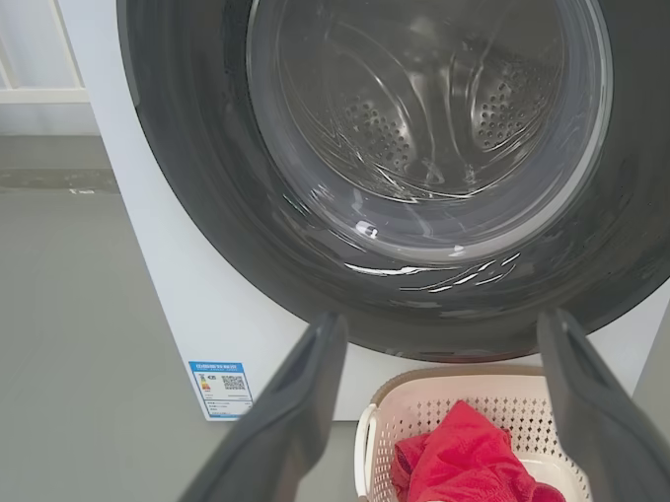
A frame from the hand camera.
Prompt: Depth estimate for the point at x=15, y=263, please. [cm]
Response: Roughly 113.7cm

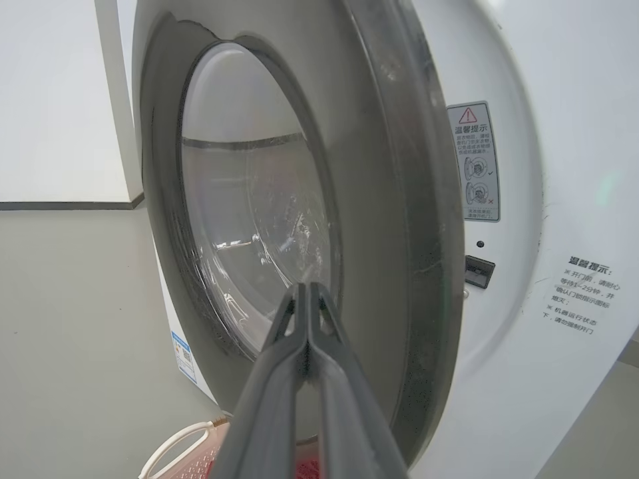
Prompt: Depth estimate for the point at x=18, y=264, please. [cm]
Response: Roughly 102.5cm

